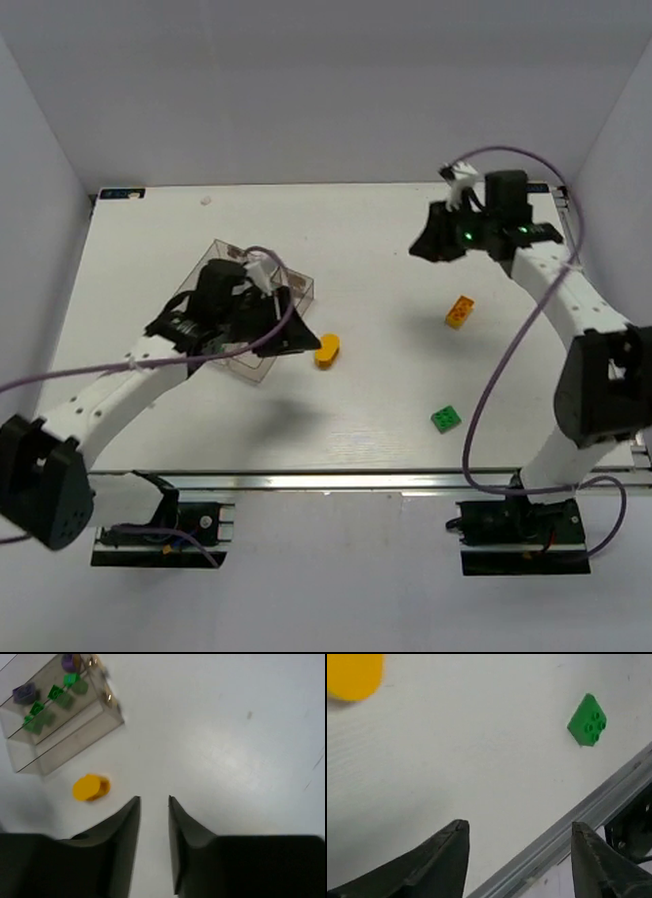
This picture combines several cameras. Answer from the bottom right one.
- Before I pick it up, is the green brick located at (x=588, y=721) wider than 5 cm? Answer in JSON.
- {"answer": false}
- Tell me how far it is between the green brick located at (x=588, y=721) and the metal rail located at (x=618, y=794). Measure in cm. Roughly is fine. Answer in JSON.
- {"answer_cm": 14}
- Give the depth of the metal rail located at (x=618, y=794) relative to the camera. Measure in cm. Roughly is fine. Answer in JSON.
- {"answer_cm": 50}
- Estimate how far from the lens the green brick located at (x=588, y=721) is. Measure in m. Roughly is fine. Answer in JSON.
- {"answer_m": 0.40}
